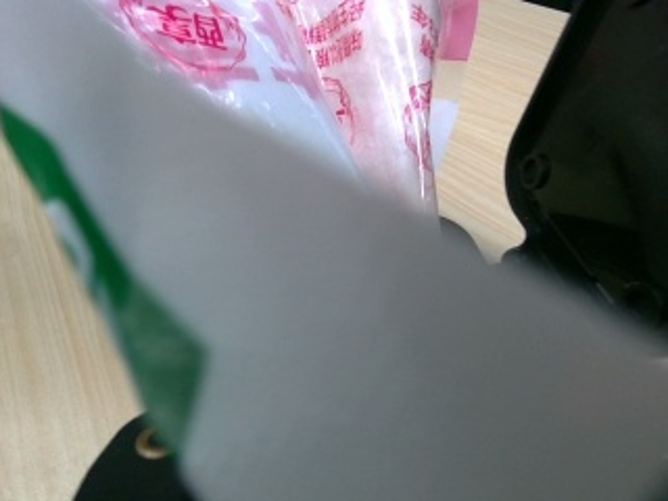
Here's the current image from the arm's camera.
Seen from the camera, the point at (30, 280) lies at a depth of 24.8 cm.
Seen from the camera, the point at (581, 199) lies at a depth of 11.5 cm.
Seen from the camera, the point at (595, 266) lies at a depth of 10.1 cm.
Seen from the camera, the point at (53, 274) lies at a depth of 25.1 cm.
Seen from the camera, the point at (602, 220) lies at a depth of 10.8 cm.
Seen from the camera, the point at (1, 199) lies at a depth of 30.2 cm.
